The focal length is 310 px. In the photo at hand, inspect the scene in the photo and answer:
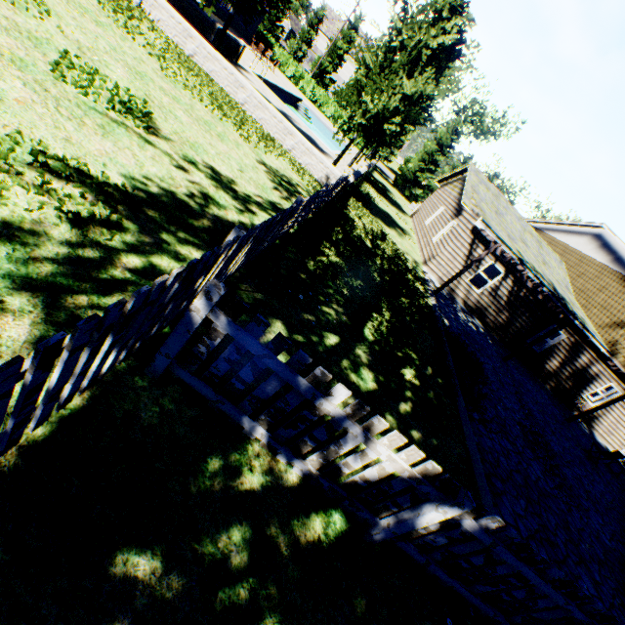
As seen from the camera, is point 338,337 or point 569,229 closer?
point 338,337

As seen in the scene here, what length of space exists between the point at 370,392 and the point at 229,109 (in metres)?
10.8

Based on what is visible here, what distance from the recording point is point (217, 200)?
6.18m

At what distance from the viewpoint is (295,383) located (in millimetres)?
2688

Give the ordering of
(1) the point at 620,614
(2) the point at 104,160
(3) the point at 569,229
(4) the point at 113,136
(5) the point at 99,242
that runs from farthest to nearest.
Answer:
(3) the point at 569,229 → (1) the point at 620,614 → (4) the point at 113,136 → (2) the point at 104,160 → (5) the point at 99,242

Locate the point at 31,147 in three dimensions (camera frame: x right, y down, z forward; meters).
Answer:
(-3.47, -2.04, 3.87)

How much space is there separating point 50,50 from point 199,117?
11.2 feet

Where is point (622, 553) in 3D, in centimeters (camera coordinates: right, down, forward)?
(854, 663, 861)

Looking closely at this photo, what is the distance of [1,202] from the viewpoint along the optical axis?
3109 millimetres

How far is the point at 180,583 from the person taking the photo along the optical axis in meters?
2.19

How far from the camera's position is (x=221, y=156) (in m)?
7.80

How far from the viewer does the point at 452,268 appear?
16.5m

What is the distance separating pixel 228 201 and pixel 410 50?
10675mm

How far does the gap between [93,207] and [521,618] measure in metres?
7.06

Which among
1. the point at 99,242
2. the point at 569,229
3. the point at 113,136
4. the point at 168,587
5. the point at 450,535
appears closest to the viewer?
the point at 168,587

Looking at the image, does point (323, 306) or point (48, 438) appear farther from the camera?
point (323, 306)

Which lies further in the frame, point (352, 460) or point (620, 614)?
point (620, 614)

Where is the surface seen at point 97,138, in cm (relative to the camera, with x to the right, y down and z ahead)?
(-336, -272, 488)

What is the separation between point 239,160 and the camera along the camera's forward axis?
27.9ft

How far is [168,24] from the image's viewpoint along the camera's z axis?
11812mm

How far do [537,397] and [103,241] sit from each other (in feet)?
57.6

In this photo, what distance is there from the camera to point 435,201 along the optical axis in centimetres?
2547

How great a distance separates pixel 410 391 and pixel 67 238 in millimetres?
6073
